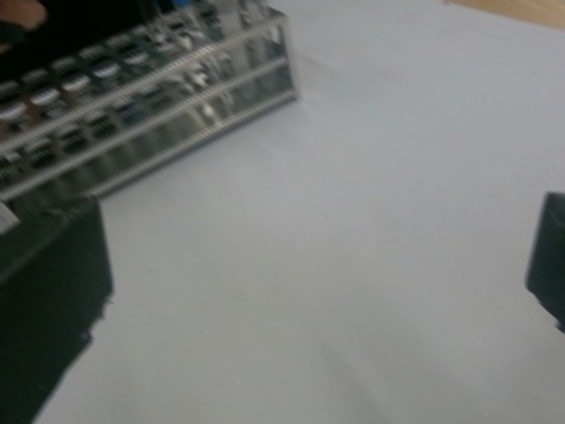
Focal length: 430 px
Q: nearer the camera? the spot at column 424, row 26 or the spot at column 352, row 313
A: the spot at column 352, row 313
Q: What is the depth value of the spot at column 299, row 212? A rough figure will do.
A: 0.27 metres
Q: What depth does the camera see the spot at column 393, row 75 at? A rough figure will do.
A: 0.37 metres
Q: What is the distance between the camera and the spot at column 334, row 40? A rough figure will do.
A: 0.44 metres
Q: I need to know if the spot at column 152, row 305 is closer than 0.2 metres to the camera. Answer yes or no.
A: no
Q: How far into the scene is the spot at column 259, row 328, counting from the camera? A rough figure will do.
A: 0.22 metres
